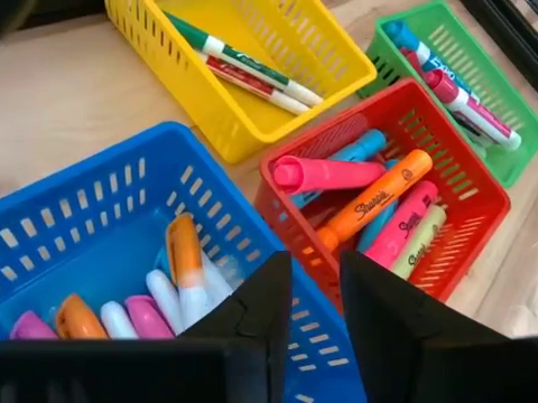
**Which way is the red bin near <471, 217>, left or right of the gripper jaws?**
right

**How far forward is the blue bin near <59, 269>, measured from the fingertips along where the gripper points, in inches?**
1.9

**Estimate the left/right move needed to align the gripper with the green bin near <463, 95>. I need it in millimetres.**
right: 120

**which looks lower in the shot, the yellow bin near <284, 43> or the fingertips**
the fingertips

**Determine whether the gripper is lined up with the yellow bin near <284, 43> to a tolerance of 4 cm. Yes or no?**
no

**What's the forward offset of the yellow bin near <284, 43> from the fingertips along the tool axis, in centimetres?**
19.3

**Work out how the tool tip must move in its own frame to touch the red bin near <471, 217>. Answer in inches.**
right: 4.7; down: 1.5; forward: 5.4

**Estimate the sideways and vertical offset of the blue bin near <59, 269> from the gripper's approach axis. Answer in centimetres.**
left: 11.4; down: 2.9

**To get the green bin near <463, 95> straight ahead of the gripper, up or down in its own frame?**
up

